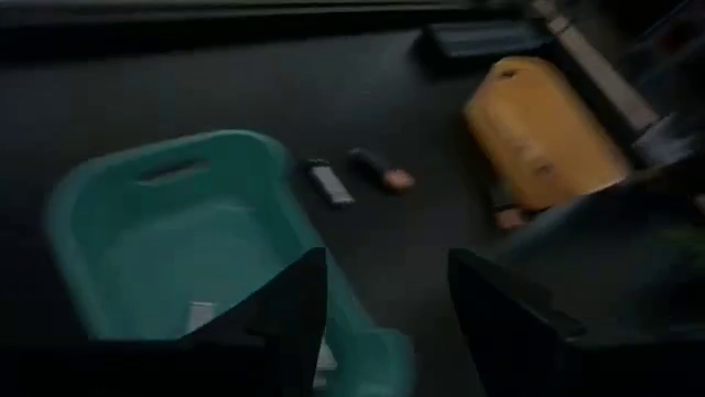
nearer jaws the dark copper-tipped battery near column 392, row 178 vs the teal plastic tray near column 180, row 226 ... the teal plastic tray
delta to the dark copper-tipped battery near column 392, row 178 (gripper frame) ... 0.8 inches right, 1.0 inches down and 7.1 inches forward
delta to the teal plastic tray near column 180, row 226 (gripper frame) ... 4.4 inches left, 1.2 inches down and 3.7 inches forward
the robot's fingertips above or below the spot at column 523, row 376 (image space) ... above
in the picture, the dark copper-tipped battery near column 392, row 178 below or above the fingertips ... above
